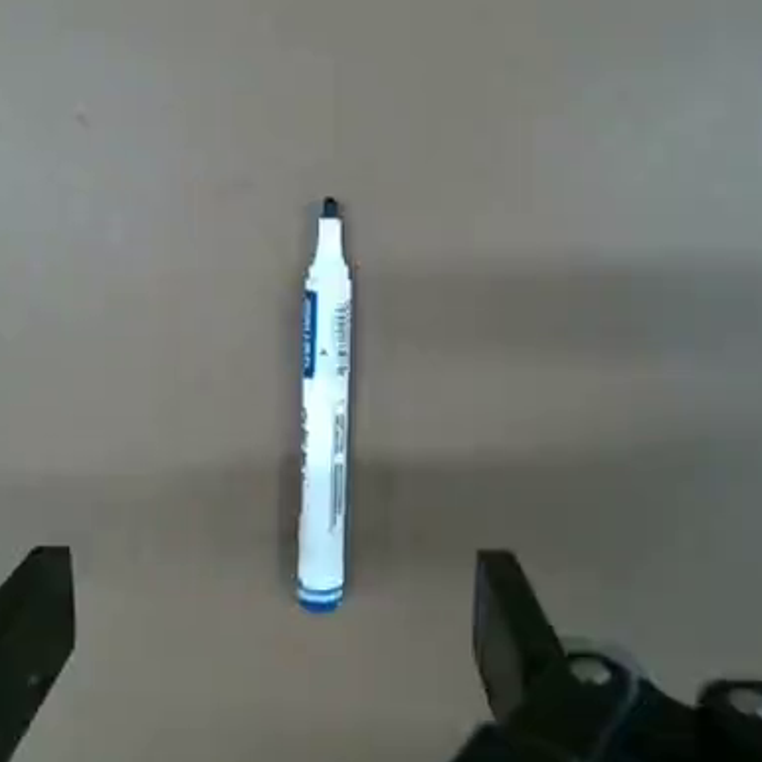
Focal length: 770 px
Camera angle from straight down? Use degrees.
11°

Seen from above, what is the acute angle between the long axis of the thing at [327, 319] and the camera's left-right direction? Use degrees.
88°

